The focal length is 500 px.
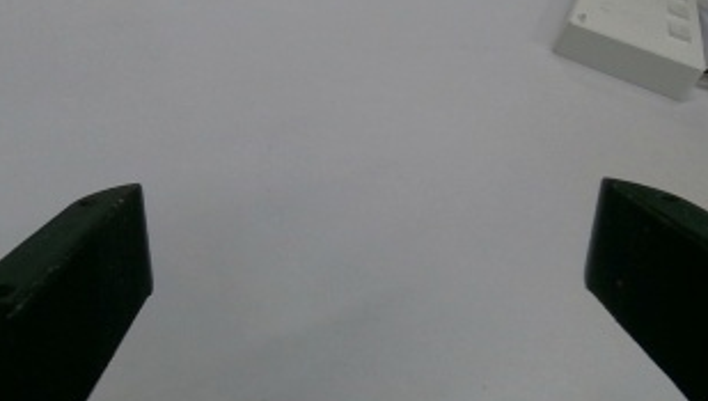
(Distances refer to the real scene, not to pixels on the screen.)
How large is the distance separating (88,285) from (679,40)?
1.284ft

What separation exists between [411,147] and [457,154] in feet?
0.076

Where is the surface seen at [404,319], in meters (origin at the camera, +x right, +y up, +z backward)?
(0.017, -0.041, -0.178)

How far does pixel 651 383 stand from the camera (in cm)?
18.1

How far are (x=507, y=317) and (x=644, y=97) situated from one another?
0.220 metres

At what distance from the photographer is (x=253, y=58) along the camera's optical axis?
0.272m

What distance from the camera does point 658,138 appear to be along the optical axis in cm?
29.6

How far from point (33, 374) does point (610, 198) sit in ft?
0.318

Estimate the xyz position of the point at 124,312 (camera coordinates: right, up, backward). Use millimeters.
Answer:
(-40, -20, -85)

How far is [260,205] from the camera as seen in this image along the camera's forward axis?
0.200 m

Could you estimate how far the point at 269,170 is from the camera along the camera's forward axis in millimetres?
215

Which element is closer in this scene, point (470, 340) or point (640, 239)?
point (640, 239)

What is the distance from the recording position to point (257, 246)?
0.610 ft

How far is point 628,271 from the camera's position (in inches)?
3.61

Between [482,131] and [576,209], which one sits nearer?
[576,209]

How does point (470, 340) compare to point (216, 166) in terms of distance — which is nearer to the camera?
point (470, 340)

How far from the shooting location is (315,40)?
0.982 ft
